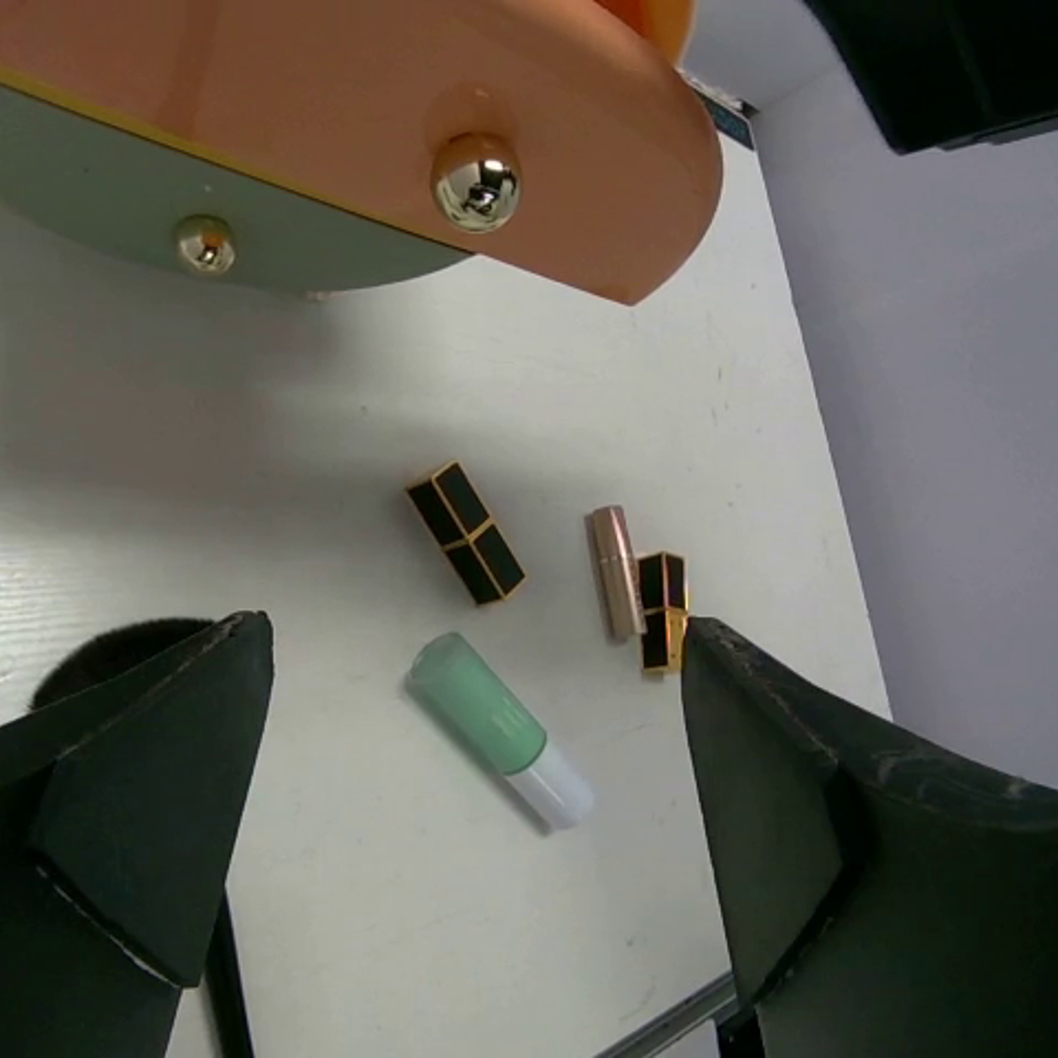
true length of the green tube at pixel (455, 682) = 76mm
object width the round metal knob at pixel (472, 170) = 21mm
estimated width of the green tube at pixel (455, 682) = 31mm
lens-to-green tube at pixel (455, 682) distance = 404mm
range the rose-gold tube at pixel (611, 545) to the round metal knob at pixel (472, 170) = 341mm
